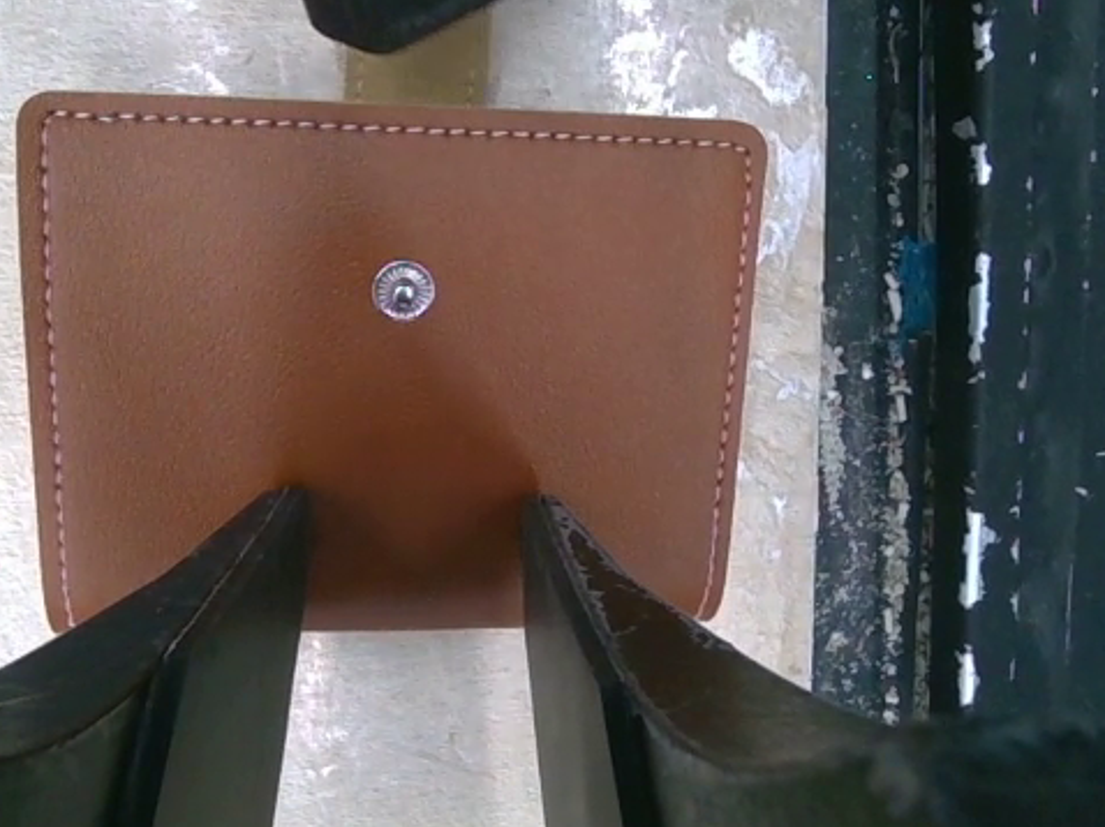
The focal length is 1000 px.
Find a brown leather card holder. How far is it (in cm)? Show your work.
Position in the image: (218, 213)
Edges: (28, 361), (745, 361)
Apparent size = 745 - 28 = 717 px
True size ≈ 10.4 cm
Depth = focal length · true size / apparent size = 1000 · 10.4 / 717 = 14.5 cm
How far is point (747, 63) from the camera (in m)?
0.158
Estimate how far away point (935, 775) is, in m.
0.032
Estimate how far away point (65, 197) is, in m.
0.133
